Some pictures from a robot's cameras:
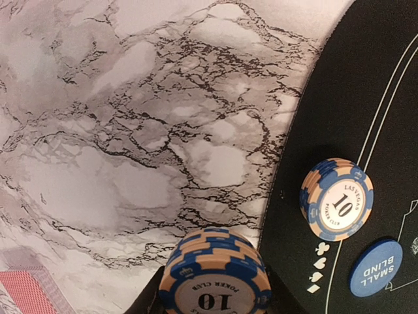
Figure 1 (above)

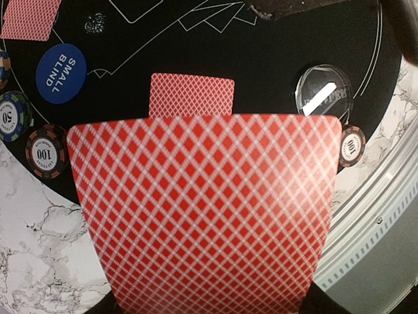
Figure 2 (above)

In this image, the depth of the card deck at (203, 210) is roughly 5 centimeters.
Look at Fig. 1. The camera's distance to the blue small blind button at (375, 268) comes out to 11 centimeters.
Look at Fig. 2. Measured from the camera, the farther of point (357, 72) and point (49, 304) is point (49, 304).
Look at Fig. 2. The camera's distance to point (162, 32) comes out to 14 centimeters.
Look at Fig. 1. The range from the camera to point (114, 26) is 10 centimeters.
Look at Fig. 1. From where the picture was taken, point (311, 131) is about 10 centimeters away.
